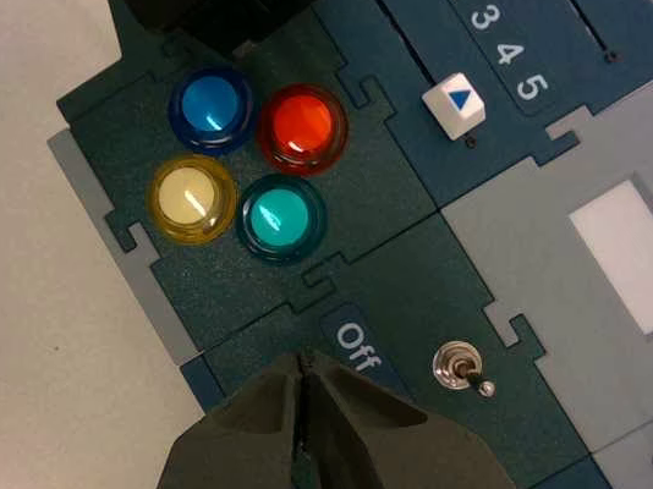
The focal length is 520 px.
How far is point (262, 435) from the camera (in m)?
0.086
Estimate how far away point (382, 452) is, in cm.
8.0
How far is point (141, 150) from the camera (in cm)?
19.0
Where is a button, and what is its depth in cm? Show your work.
Pixel: (280, 216)
Edges: (240, 210), (326, 228)
Size in the image = sqrt((326 - 240)**2 + (228 - 210)**2) = 88 px
Physical size ~ 3.1 cm
Depth = focal length * physical size / size in the image = 520 * 3.1 / 88 = 18.3 cm
